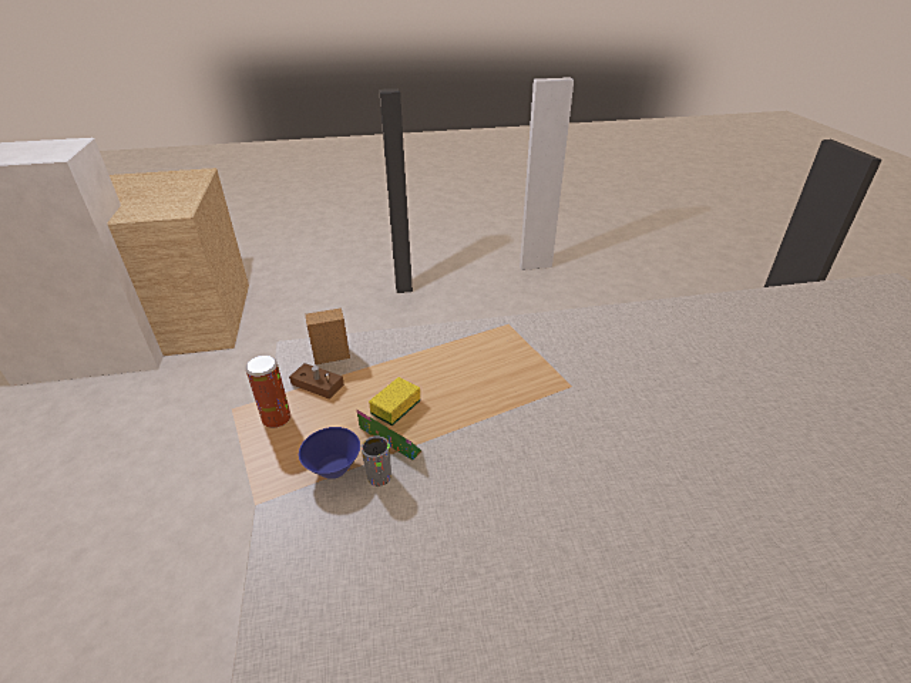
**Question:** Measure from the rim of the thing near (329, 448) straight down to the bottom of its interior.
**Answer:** 4.2 centimeters

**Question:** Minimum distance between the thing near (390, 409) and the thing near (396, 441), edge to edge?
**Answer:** 1.1 centimeters

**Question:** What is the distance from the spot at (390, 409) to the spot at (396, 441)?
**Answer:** 7.2 centimeters

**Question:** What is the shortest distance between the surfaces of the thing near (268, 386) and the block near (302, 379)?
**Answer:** 6.1 centimeters

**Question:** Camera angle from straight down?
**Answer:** 53 degrees

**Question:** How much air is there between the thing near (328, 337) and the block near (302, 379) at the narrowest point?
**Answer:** 2.3 centimeters

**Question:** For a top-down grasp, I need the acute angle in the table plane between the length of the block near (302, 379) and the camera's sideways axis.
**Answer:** 27 degrees

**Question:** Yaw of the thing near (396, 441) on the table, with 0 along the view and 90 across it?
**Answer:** 53 degrees

